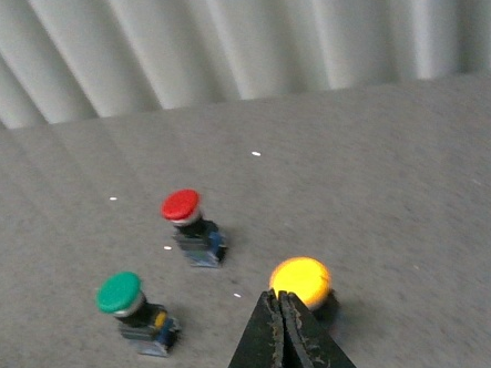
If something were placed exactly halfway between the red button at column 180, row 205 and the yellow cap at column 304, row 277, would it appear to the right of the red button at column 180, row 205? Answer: yes
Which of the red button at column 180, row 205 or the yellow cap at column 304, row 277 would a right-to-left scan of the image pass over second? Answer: the red button
